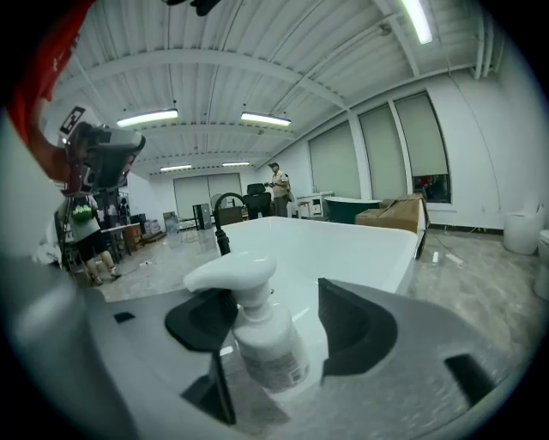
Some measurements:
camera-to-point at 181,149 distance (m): 3.7
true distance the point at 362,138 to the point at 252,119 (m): 2.6
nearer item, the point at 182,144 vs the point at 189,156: point at 182,144
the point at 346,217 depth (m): 2.6
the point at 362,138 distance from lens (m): 2.4
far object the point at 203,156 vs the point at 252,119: point at 203,156
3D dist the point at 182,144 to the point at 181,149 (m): 0.3
